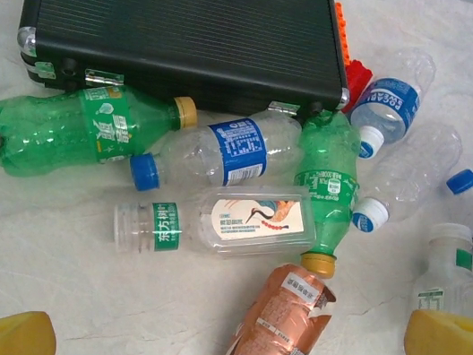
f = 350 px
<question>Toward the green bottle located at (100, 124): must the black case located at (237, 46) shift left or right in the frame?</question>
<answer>left</answer>
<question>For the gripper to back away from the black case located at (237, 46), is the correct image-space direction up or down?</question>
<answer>down</answer>
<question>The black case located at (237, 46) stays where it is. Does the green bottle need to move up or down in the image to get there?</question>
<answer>up</answer>
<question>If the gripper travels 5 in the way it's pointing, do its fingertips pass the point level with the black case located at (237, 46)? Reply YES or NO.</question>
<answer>NO</answer>
